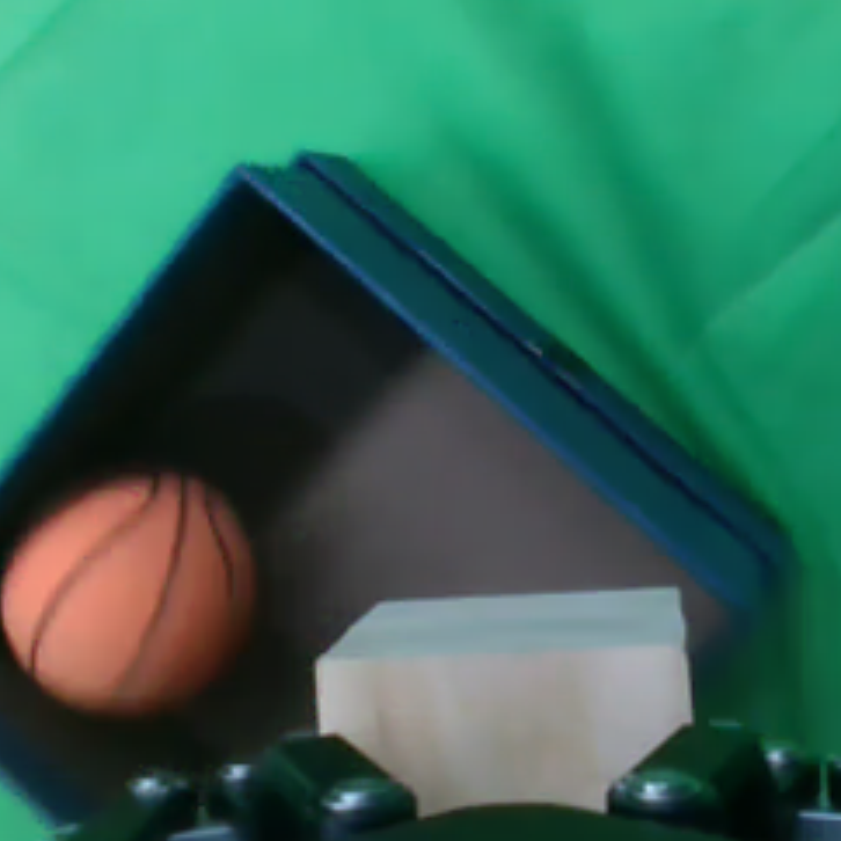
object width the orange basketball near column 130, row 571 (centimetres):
6
